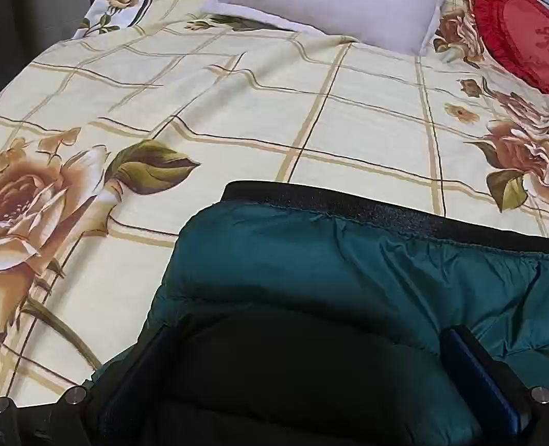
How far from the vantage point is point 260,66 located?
30.4 cm

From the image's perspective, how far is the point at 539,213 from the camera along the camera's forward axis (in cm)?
19.9

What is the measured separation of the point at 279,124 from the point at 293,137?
0.02m

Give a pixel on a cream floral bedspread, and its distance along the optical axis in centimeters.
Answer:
[259, 108], 25.5 centimeters

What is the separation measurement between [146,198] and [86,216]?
40mm

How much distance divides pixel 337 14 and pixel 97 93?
358 millimetres

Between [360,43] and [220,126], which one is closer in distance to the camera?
[220,126]

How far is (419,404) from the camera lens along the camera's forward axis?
0.08 meters

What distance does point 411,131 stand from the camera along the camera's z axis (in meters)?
0.25

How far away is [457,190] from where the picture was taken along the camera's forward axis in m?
0.21

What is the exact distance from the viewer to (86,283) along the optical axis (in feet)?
0.48

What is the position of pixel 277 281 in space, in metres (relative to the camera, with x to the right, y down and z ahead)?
(0.001, 0.023, 0.121)

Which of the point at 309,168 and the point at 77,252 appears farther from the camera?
the point at 309,168

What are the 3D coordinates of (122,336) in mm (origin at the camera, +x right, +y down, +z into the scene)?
(-73, 52, 131)

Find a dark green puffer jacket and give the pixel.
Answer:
(413, 284)

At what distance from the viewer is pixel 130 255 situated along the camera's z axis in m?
0.16

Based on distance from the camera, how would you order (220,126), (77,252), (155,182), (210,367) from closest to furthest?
(210,367) → (77,252) → (155,182) → (220,126)

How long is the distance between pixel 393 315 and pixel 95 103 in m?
0.31

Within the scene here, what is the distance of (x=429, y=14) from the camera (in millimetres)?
421
